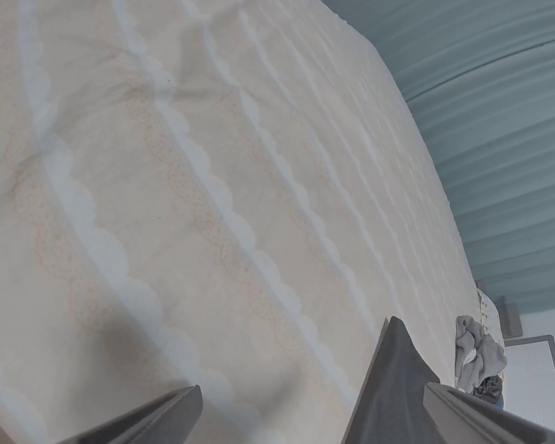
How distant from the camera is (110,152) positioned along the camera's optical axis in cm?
12.1

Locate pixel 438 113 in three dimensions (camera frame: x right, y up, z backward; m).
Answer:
(0.910, 0.685, -1.222)

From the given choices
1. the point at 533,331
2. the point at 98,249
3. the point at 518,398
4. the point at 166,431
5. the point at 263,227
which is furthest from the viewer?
the point at 533,331

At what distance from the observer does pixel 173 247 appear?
127mm

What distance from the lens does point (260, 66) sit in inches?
9.81

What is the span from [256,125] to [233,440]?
23.0 centimetres

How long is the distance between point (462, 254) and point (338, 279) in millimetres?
1101

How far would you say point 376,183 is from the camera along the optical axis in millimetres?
355

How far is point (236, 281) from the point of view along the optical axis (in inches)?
5.70

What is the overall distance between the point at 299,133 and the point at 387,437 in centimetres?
32.6

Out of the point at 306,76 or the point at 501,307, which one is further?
the point at 501,307

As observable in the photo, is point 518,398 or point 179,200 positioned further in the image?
point 518,398

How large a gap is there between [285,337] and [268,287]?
3.6 centimetres

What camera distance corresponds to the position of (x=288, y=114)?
0.826 ft

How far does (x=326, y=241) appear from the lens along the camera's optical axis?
221 millimetres

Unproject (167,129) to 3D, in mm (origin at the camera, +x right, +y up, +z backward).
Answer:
(-70, 60, -151)

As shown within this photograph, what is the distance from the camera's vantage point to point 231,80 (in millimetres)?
211

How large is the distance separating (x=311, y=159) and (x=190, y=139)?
13.1 cm

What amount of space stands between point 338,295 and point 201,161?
6.12 inches

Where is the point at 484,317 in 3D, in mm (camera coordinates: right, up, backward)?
(1088, -463, -926)

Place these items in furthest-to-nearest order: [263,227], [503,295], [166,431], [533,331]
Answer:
1. [503,295]
2. [533,331]
3. [263,227]
4. [166,431]

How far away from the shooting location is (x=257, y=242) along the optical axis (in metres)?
0.167
